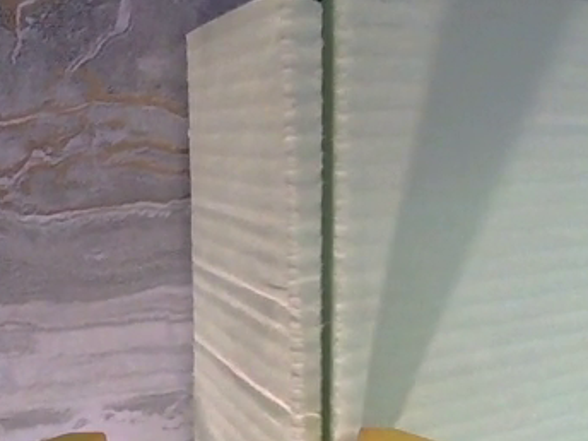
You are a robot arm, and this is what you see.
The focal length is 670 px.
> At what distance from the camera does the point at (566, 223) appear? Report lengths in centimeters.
11.3
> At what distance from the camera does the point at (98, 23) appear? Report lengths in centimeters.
11.1
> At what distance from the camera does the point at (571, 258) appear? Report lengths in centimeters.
11.4
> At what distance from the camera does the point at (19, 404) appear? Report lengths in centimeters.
11.2
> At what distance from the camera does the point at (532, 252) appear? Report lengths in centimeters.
10.9
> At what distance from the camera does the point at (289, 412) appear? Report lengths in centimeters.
9.2
